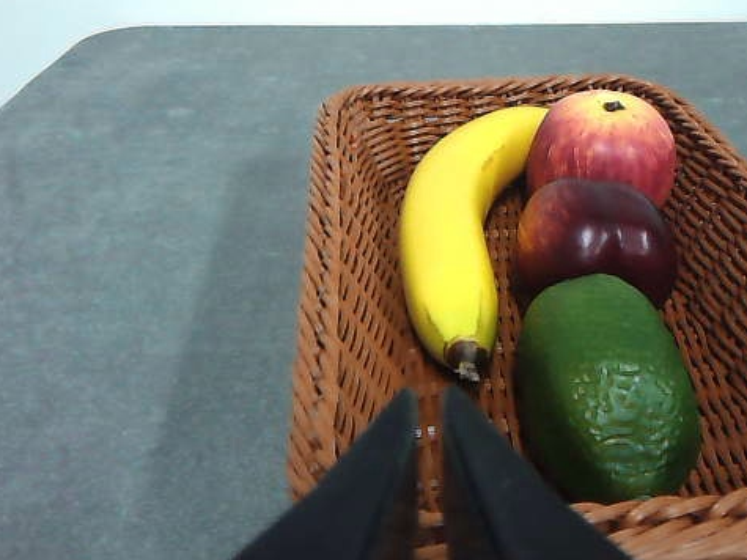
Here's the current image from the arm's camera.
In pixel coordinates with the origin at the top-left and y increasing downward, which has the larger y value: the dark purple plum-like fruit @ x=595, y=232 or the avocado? The avocado
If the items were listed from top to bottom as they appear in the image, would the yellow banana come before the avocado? Yes
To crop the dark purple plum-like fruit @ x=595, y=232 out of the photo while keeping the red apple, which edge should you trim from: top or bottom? Bottom
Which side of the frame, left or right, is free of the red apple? Left
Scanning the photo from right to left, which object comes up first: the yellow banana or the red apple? The red apple
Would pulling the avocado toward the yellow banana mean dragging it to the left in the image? Yes
